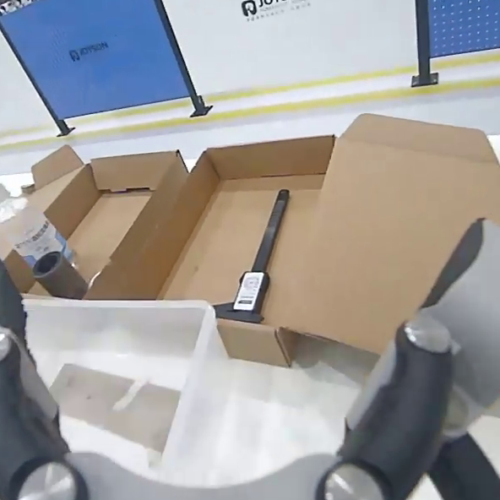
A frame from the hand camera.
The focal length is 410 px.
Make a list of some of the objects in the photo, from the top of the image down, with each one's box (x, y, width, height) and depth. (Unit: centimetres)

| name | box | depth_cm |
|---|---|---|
| dark gray cylinder | [32, 252, 57, 48] | 56.3 |
| white plastic bin | [24, 297, 205, 188] | 44.7 |

